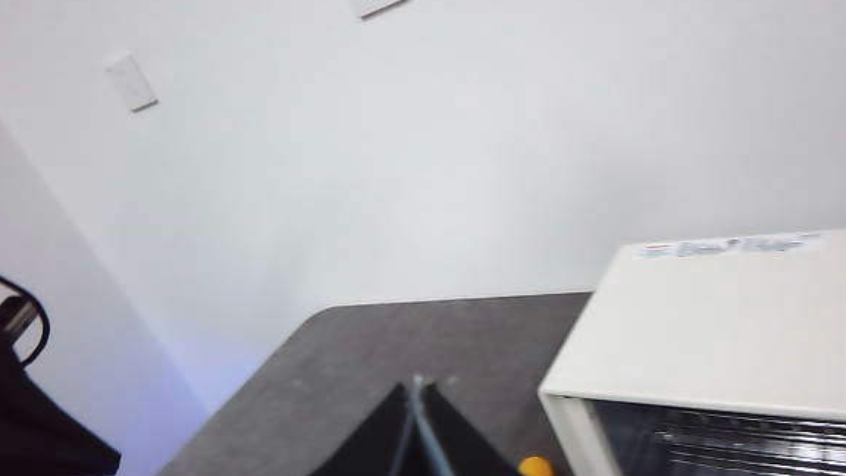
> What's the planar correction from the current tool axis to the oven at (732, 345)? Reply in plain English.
You'd move 21.8 cm right and 14.5 cm down.
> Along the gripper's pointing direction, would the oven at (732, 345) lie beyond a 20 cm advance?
yep
